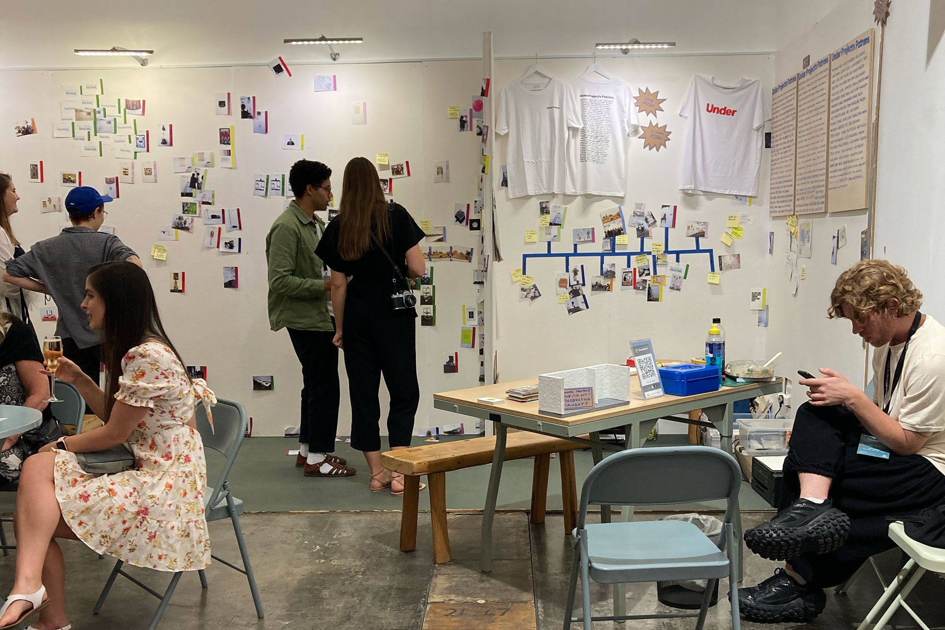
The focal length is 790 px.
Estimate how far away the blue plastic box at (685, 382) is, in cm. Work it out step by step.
Edge pixels: (661, 382), (720, 373)
Physical size ≈ 22.3 cm
Apparent size = √((720 − 661)² + (382 − 373)²) = 60 px
Distance from the camera = focal length × physical size / apparent size = 790 × 22.3 / 60 = 293.6 cm
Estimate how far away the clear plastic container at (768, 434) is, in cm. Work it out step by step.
Edge pixels: (737, 422), (793, 422)
Physical size ≈ 29.3 cm
Apparent size = 793 − 737 = 56 px
Distance from the camera = focal length × physical size / apparent size = 790 × 29.3 / 56 = 413.3 cm
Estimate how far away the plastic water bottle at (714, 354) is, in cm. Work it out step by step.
Edge pixels: (720, 324), (720, 382)
Physical size ≈ 23.7 cm
Apparent size = 382 − 324 = 58 px
Distance from the camera = focal length × physical size / apparent size = 790 × 23.7 / 58 = 322.8 cm
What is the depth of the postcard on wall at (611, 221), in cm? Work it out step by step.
Edge pixels: (610, 208), (616, 236)
Physical size ≈ 18.6 cm
Apparent size = √((616 − 610)² + (236 − 208)²) = 29 px
Distance from the camera = focal length × physical size / apparent size = 790 × 18.6 / 29 = 506.7 cm
